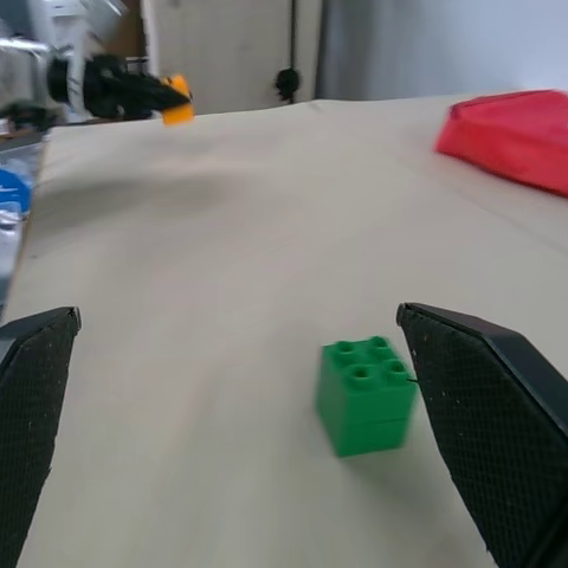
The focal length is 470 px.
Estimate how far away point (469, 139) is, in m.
0.484
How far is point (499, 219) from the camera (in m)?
0.380
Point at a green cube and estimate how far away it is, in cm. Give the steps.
Location: (366, 395)
Endpoints: (358, 341), (375, 451)
Apparent size = sqrt((375 - 358)**2 + (451 - 341)**2) = 111 px
Real size ~ 4.7 cm
Distance = focal length * real size / apparent size = 470 * 4.7 / 111 = 19.9 cm
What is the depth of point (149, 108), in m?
0.453
